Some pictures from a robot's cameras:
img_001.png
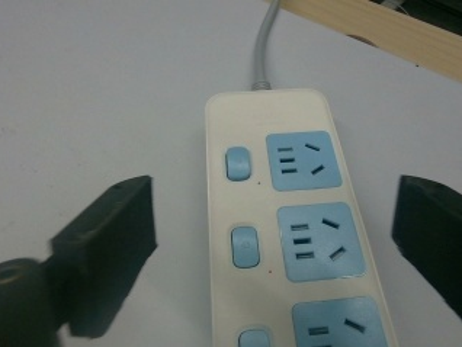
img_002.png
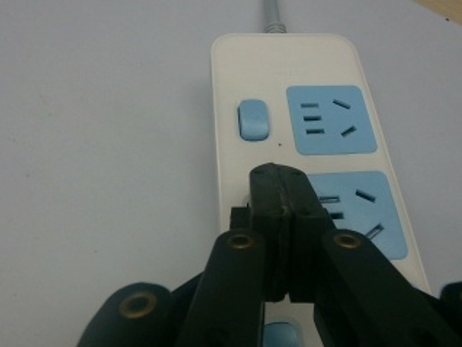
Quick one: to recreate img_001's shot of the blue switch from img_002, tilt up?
Yes

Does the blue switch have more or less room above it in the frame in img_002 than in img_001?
Less

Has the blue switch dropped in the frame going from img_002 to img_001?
Yes

